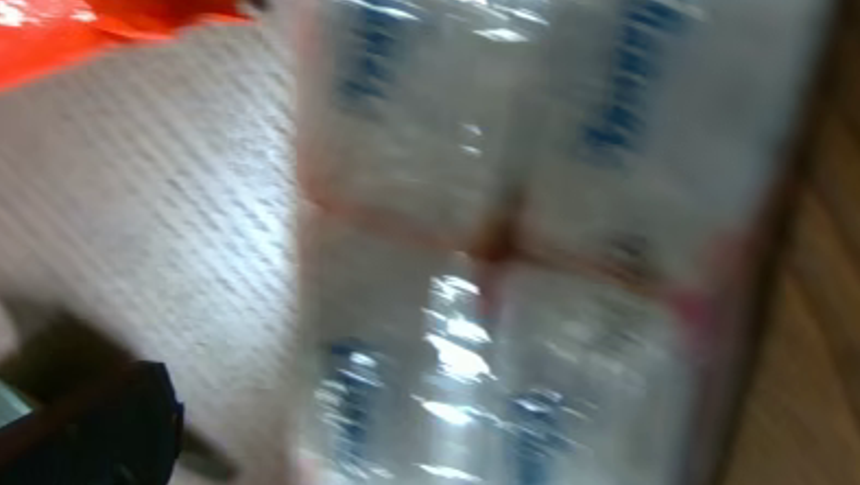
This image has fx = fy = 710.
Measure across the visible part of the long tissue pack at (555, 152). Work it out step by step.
Physical span ≈ 10.9 cm
Edges: (297, 152), (789, 152)
Span in the image = 789 - 297 = 492 px
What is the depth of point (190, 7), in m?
0.14
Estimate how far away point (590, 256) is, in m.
0.16
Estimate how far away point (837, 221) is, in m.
0.16
